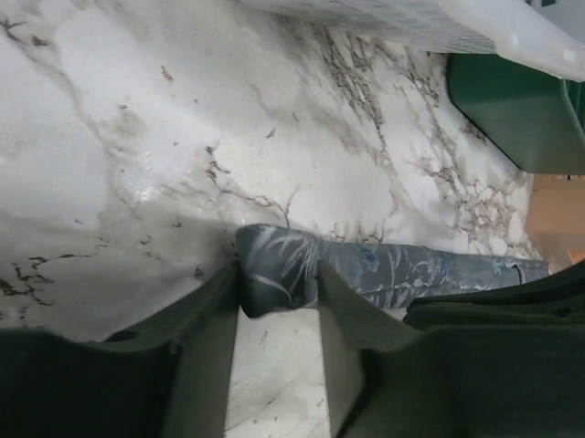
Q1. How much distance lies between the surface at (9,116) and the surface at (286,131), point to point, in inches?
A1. Estimated: 4.5 in.

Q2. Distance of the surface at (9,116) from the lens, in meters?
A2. Roughly 0.106 m.

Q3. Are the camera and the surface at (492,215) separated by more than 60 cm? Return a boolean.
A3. false

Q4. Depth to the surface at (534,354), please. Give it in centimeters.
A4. I'd estimate 3.2 cm.

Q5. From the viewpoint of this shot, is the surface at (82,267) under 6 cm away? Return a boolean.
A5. false

